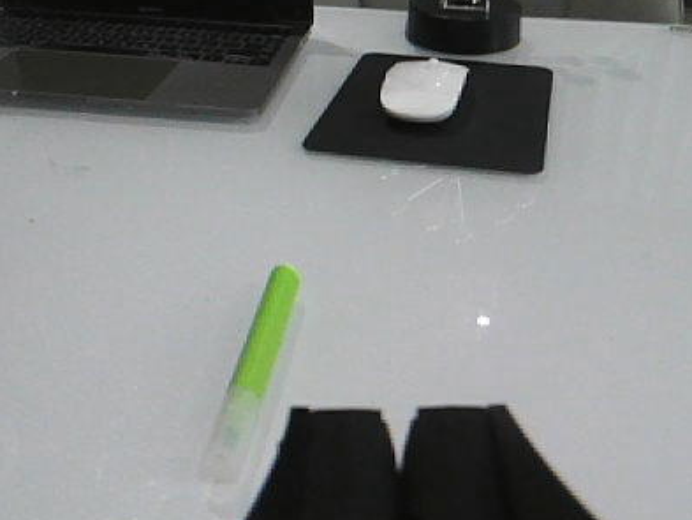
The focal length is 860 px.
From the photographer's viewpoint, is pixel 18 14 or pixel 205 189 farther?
pixel 18 14

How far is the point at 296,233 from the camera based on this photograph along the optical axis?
49.4 cm

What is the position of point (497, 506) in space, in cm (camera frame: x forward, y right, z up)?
(9.5, 1.7, -2.7)

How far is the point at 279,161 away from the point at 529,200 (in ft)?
0.54

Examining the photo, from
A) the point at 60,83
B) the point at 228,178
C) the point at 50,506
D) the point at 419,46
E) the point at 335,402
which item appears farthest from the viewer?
the point at 419,46

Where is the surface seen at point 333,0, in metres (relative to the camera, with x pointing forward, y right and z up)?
(0.998, -0.014, 0.299)

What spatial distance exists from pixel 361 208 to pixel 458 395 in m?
0.17

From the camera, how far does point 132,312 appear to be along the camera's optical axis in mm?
429

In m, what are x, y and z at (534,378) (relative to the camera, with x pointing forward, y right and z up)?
(0.387, 0.085, -0.053)

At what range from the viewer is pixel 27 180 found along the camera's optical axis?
1.796ft

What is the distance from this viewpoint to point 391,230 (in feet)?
1.64

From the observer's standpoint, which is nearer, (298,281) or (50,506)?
(50,506)

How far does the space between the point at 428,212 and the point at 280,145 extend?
13.3 cm

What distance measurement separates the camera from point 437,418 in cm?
11.2

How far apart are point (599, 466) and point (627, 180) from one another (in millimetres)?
264

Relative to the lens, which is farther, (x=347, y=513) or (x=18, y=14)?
(x=18, y=14)

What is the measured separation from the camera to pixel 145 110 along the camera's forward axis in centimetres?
63.9

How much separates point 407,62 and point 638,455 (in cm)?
40.4

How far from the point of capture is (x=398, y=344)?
1.337 ft

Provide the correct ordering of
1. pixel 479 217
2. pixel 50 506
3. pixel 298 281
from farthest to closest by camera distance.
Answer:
pixel 479 217 > pixel 298 281 > pixel 50 506

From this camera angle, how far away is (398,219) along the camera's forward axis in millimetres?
509

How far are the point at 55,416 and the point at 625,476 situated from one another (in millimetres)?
231

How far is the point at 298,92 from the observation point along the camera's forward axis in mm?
679
